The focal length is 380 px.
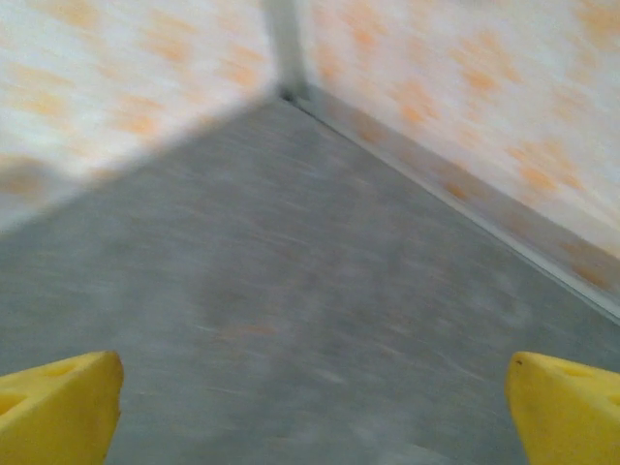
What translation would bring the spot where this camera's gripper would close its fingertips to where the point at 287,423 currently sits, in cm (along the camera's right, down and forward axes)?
(-1.7, 8.6, 14.2)

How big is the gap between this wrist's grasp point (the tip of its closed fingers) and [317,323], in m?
0.19

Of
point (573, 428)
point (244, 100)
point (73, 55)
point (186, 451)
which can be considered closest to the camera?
point (573, 428)

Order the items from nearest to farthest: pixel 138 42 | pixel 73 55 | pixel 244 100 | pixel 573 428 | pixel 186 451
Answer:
1. pixel 573 428
2. pixel 186 451
3. pixel 73 55
4. pixel 138 42
5. pixel 244 100

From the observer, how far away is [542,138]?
27.9cm

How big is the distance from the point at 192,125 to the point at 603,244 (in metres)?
0.44

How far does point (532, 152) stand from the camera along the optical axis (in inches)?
11.56

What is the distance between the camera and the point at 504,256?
29.2 centimetres

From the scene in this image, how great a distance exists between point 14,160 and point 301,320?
35.1 cm

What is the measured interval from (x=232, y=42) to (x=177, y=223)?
0.795 feet

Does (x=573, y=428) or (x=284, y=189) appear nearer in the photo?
(x=573, y=428)

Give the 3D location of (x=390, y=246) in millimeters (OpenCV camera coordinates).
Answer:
(63, 14, 312)

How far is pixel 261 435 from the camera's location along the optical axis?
233 millimetres

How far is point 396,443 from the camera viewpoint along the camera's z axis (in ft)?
0.72

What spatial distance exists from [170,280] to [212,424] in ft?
0.42

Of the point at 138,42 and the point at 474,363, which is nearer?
the point at 474,363

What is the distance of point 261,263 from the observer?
1.047 feet

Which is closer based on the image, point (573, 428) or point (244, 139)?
point (573, 428)

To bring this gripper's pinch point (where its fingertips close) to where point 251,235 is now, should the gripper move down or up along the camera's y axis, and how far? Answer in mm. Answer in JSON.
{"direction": "up", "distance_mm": 29}

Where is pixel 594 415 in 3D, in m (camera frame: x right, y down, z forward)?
(0.049, 0.033, 0.066)

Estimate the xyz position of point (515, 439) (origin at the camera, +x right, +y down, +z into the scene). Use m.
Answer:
(0.115, 0.119, 0.213)

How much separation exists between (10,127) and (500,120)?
1.500ft

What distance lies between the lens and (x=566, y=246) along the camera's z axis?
30.0cm

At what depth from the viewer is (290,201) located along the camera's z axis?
1.190 feet

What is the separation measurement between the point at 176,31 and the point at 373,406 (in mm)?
419

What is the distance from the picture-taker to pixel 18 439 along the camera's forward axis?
6.2cm

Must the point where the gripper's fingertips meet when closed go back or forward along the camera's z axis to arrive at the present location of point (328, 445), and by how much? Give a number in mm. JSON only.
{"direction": "forward", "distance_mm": 131}
